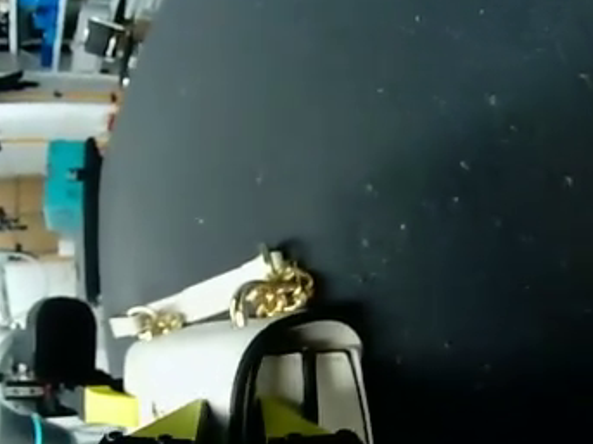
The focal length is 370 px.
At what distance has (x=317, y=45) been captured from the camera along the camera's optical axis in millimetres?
134

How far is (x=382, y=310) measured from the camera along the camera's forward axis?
0.346 feet

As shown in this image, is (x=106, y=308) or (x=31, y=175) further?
(x=31, y=175)

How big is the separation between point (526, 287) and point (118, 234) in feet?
1.73

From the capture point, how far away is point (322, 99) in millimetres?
132

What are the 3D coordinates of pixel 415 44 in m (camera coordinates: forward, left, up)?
(0.097, -0.037, 0.053)

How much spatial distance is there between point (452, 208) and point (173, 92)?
10.64 inches

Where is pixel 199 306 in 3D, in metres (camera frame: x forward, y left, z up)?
(0.205, 0.056, -0.050)

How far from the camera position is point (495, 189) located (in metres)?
0.08

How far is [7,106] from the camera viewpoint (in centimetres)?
246.7

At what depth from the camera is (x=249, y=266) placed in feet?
0.54

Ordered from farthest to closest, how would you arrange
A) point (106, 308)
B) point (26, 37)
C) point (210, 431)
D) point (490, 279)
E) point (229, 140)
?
1. point (26, 37)
2. point (106, 308)
3. point (229, 140)
4. point (210, 431)
5. point (490, 279)

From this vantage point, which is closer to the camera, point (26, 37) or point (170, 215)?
point (170, 215)

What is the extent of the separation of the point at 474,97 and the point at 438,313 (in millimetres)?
56

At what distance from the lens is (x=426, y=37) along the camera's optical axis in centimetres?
9.3

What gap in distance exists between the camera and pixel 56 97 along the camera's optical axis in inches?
108.03

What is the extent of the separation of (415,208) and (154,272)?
0.27 m
